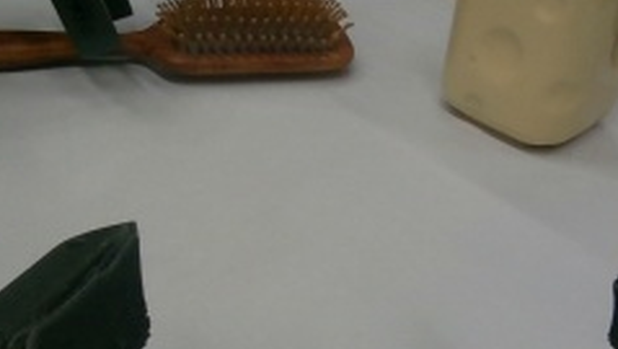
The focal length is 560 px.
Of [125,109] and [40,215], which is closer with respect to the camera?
[40,215]

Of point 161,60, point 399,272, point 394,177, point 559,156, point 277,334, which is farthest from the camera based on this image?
point 161,60

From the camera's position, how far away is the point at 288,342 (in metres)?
0.195

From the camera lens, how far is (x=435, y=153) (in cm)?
30.2

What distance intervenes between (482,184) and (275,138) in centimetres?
11.1

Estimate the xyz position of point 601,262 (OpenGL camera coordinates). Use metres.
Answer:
(0.126, -0.038, -0.237)

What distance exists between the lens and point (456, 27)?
1.015ft

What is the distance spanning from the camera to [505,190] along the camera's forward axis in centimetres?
27.8

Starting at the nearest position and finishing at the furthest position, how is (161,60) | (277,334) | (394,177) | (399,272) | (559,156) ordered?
(277,334) → (399,272) → (394,177) → (559,156) → (161,60)

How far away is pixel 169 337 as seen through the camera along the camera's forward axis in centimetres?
19.5

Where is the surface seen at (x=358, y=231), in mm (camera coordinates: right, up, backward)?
(22, -25, -247)

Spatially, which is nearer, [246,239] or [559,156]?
[246,239]

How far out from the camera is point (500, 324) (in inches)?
8.09

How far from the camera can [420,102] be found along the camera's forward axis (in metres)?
0.349

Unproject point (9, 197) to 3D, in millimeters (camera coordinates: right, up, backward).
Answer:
(-135, -11, -255)

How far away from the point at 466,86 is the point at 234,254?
0.167m

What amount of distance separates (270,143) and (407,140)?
0.075m

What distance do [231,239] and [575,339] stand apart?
0.462 feet

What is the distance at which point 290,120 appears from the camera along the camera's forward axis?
1.061 ft

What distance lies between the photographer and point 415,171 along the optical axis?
11.30 inches

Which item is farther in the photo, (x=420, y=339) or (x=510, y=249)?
(x=510, y=249)

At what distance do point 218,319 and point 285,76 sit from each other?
203mm

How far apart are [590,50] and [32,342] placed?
0.902 feet
